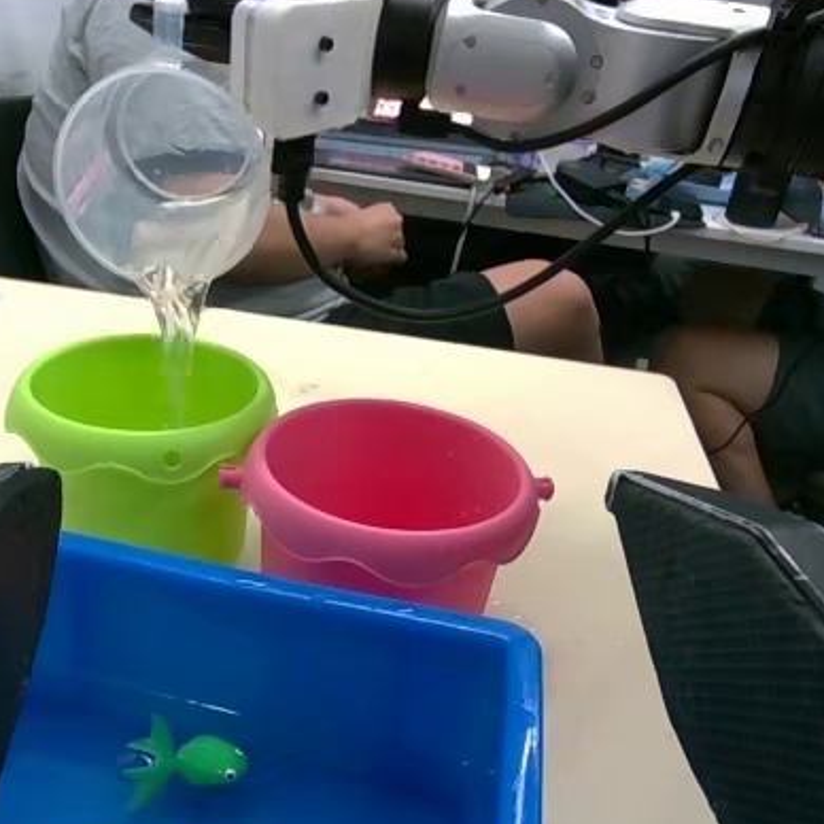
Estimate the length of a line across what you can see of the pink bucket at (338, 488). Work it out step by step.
Real span ≈ 11.8 cm
Endpoints: (224, 467), (533, 526)
Apparent span = √((533 − 224)² + (526 − 467)²) = 315 px
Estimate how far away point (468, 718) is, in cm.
26.2
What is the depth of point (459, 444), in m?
0.354
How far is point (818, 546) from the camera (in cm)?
7.1
